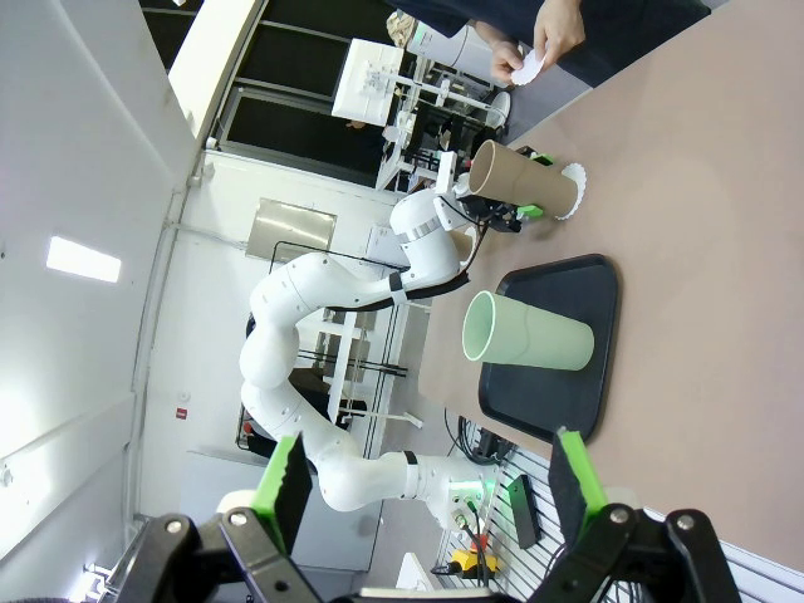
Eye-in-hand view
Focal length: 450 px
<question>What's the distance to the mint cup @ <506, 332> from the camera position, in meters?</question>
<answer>Somewhere near 0.510 meters.</answer>
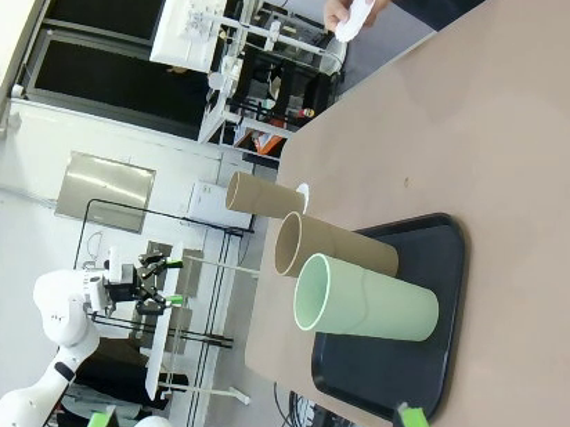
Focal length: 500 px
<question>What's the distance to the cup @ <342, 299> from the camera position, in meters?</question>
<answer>Somewhere near 0.510 meters.</answer>
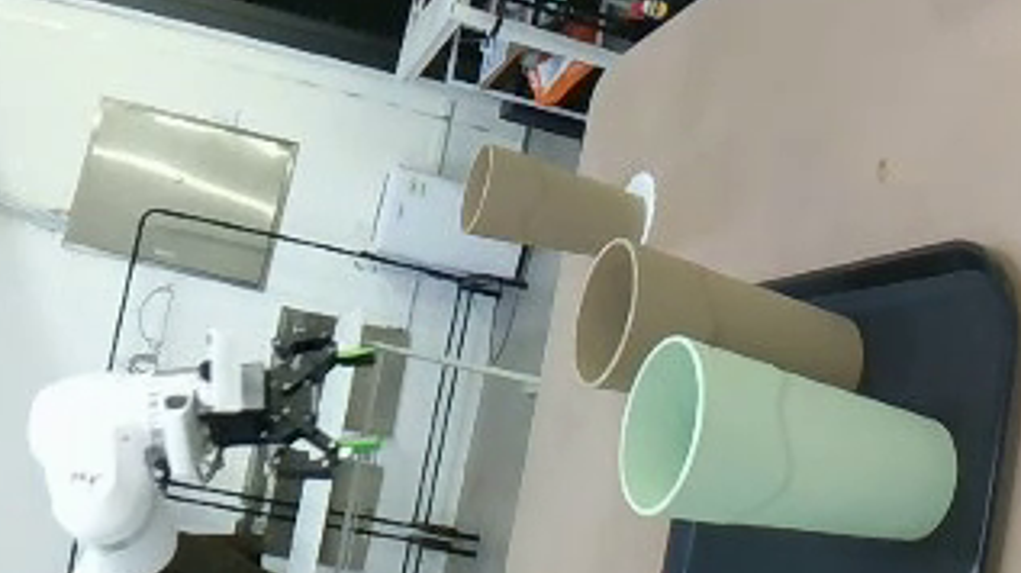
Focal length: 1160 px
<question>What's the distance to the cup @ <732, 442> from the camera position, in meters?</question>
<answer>Somewhere near 0.510 meters.</answer>
